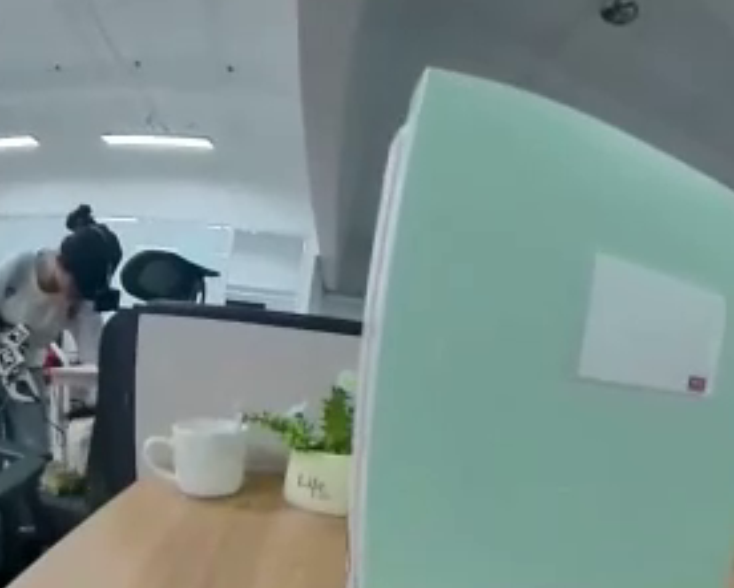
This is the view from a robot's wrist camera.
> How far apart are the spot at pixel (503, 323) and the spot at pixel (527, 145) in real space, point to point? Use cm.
about 7.6 cm
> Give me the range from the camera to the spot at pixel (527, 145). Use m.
about 0.162 m
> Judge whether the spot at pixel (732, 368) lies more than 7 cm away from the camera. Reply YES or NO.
YES
